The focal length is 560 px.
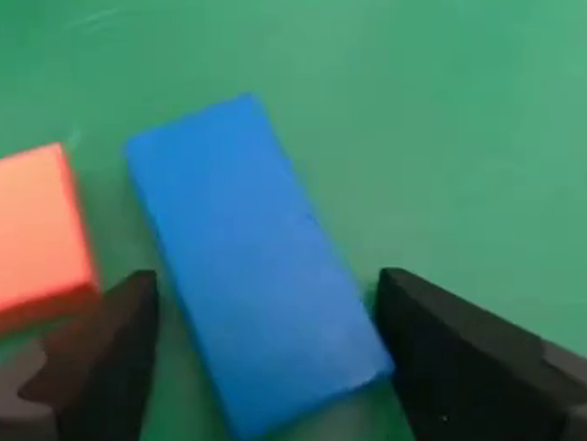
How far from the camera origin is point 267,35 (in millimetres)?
127

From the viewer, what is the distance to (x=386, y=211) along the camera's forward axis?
0.378 ft

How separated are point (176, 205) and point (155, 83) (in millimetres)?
36

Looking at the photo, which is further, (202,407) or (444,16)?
(444,16)

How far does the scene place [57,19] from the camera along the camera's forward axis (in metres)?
0.123

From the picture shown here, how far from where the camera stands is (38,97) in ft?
0.380

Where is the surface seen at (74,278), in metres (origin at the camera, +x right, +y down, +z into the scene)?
(-0.038, 0.010, 0.092)

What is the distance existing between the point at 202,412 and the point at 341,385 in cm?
2.6

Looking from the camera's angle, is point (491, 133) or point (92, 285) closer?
point (92, 285)

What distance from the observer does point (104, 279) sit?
0.105 metres

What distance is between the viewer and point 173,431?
0.099 meters

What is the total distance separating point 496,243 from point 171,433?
0.071 m

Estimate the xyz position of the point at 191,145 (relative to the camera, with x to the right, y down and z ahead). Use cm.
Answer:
(-1.9, -1.4, 10.4)

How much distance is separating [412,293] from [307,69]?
0.056 m

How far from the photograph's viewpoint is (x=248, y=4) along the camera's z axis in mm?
130

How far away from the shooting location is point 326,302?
9.6 centimetres

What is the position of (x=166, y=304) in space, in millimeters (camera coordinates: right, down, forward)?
(-25, 16, 107)

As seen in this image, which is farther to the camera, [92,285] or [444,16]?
[444,16]

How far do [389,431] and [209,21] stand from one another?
3.71 inches

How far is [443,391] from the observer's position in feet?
0.282

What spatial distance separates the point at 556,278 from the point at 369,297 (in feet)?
0.118
